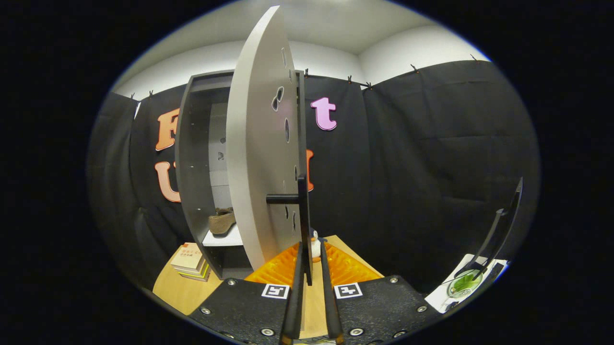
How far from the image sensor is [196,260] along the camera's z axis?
217mm

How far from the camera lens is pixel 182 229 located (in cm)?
39.3
